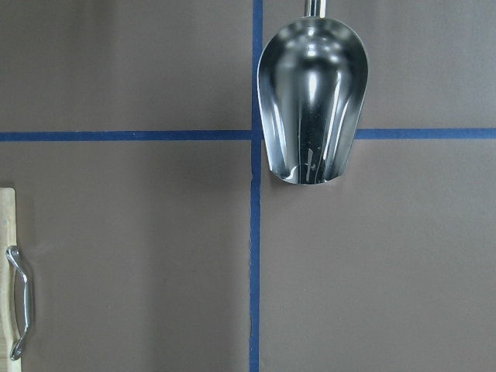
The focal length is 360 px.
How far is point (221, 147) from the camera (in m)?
0.364
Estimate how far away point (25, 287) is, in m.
0.381
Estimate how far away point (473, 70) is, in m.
0.340
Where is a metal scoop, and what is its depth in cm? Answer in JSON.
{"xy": [313, 97], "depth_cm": 32.1}
